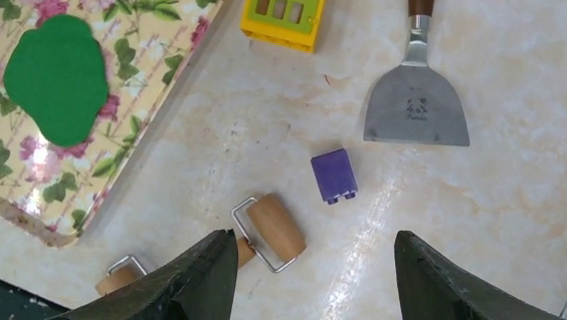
Operator: how far away is the surface at (301, 113) from the camera in this shot
Measure in cm. No need to be exact.
Robot: Depth: 40 cm.
Operator: what depth is the surface at (204, 86) at
Measure in cm. No need to be exact.
Robot: The surface at (204, 86) sits about 41 cm away.
Operator: how far between the surface at (204, 86) and the surface at (301, 113)
Measure in cm. No need to be exact.
Robot: My estimate is 9 cm.
Operator: Estimate the distance that separates the surface at (314, 189) and the surface at (34, 180). Measure in cm. No need to be exact.
Robot: I'd say 26 cm.
Operator: Depth of the surface at (34, 180) from the viewer, in cm? No need to be exact.
Robot: Approximately 43 cm.
Operator: I want to know how far the surface at (35, 316) is from the camera. Measure in cm. No need to be exact.
Robot: Depth: 43 cm.
